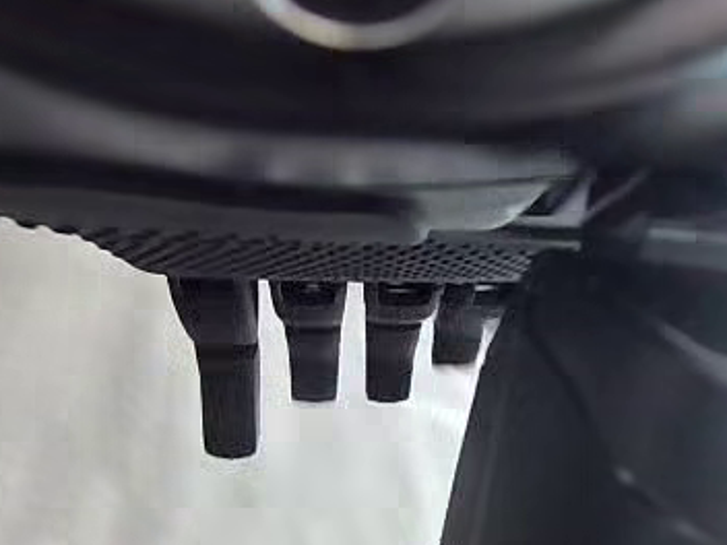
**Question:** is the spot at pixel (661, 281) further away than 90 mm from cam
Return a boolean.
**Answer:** False

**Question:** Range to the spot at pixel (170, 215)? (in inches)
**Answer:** 2.4 in.

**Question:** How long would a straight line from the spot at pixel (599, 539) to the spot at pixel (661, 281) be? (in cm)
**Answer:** 2.3 cm.

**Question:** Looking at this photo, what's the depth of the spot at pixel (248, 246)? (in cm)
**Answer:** 7.3 cm.

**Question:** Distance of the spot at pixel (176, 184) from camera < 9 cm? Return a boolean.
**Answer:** True

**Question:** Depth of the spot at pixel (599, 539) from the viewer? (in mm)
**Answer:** 49 mm.

